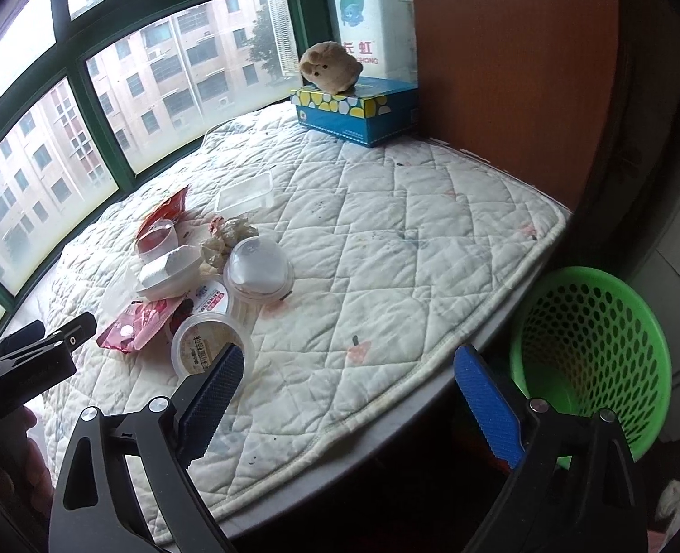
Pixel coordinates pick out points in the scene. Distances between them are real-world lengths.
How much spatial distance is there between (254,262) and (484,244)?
9.07 inches

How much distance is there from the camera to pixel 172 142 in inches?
23.09

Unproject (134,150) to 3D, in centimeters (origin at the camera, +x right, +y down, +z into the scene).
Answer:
(-54.0, -32.1, 52.6)

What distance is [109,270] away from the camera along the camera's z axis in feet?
1.176

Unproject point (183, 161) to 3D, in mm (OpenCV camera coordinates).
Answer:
(-388, -280, 568)

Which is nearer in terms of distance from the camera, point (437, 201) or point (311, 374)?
point (311, 374)

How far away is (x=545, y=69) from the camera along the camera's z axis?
0.623 ft

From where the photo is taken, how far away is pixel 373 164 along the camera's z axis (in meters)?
0.390

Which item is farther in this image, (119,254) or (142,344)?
(119,254)

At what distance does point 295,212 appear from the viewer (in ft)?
1.138

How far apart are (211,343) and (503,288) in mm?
260

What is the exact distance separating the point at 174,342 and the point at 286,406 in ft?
0.328

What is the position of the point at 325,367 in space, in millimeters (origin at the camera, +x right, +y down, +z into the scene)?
(-12, 73, 216)

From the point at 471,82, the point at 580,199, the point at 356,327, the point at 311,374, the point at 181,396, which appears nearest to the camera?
the point at 181,396

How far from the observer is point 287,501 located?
15.6 centimetres

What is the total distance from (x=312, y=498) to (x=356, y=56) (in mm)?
1175

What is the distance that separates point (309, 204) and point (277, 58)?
1.987 ft

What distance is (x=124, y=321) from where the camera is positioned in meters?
0.251

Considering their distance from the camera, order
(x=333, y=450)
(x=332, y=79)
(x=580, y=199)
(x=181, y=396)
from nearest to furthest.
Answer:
(x=181, y=396) < (x=333, y=450) < (x=580, y=199) < (x=332, y=79)

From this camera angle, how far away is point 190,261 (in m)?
0.261

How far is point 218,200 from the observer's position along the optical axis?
40.0cm

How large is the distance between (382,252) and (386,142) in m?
0.250

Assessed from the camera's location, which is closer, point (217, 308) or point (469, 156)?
point (217, 308)
